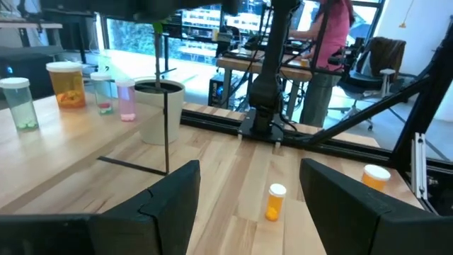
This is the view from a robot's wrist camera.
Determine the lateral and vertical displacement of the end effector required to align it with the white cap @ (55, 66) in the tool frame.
left by 27.0 cm, then up by 2.8 cm
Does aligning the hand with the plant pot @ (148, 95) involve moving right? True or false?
false
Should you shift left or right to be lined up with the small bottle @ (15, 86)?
left
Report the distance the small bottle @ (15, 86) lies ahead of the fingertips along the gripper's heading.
~17.6 cm
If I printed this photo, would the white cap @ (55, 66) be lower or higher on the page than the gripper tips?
higher
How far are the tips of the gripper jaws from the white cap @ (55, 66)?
~37.1 cm
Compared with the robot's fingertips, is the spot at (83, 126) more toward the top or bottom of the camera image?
top
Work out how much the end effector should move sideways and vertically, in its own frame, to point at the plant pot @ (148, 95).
left by 18.5 cm, then down by 4.6 cm
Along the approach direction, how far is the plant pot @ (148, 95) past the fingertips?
~39.6 cm
